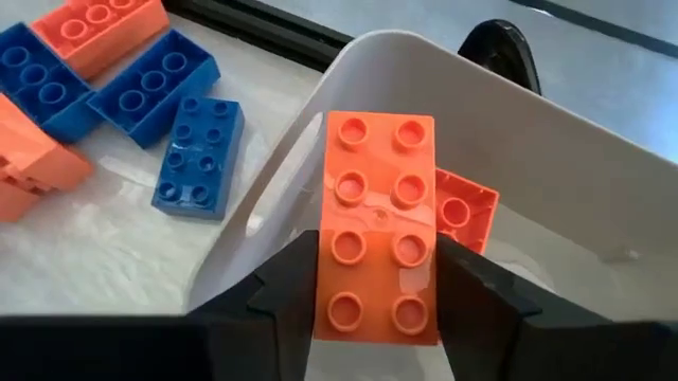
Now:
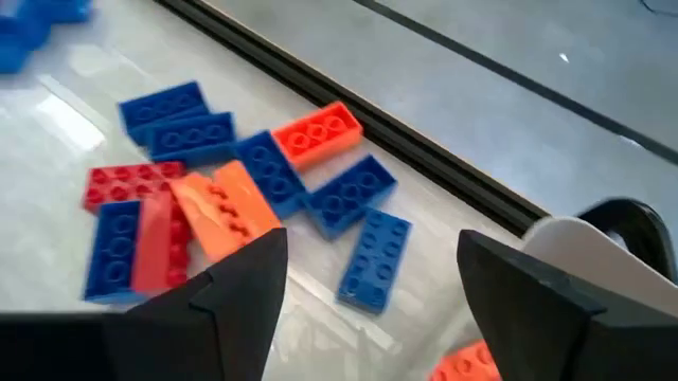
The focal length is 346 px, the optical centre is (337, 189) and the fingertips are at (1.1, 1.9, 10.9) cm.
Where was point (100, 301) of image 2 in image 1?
out of view
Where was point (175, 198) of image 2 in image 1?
out of view
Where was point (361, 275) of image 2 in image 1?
[176, 177]
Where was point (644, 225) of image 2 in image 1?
[507, 48]
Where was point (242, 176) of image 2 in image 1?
out of view
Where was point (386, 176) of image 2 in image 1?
[197, 52]
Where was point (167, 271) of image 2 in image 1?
out of view
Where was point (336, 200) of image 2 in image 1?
[136, 95]
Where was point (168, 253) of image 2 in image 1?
out of view
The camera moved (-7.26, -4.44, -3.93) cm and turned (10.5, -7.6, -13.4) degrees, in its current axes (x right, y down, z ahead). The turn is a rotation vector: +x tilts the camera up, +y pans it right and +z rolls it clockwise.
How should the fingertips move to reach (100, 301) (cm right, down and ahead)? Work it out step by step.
In image 1: out of view, so can't triangulate
Estimated depth ≈ 20.9 cm
Right of the camera ≈ -14.5 cm
Down from the camera ≈ 6.8 cm
From the fingertips = (right, down, depth) - fingertips = (-14.5, 6.8, 20.9) - (1.1, 1.9, 10.9) = (-15.6, 4.9, 10.0) cm
Would closing now pinch that exact spot? no
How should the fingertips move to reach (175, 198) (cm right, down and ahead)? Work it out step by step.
In image 1: out of view, so can't triangulate
Estimated depth ≈ 23.3 cm
Right of the camera = (x - centre x) · depth / focal length = (175 - 337) · 23.3 / 346 = -10.9 cm
Down from the camera = (y - centre y) · depth / focal length = (198 - 189) · 23.3 / 346 = 0.6 cm
From the fingertips = (right, down, depth) - fingertips = (-10.9, 0.6, 23.3) - (1.1, 1.9, 10.9) = (-12.0, -1.3, 12.4) cm
Would closing now pinch that exact spot? no
